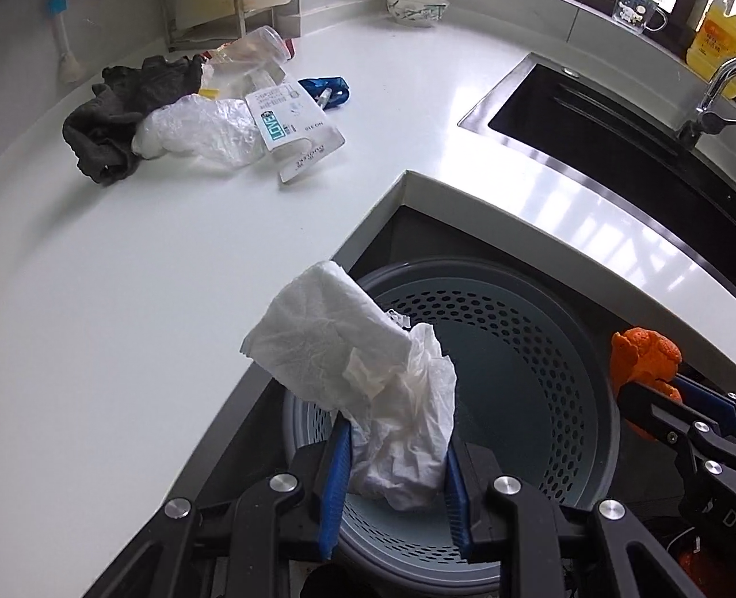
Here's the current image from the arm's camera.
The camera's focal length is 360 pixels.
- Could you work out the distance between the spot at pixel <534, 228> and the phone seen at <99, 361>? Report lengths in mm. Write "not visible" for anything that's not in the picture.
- not visible
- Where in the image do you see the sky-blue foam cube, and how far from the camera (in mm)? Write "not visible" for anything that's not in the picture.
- not visible
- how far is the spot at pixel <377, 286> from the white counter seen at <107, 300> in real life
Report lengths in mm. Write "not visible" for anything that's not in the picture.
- 200 millimeters
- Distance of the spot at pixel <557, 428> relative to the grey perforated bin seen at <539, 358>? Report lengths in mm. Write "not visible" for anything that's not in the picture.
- 74 millimeters
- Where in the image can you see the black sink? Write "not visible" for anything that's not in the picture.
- <654, 162>
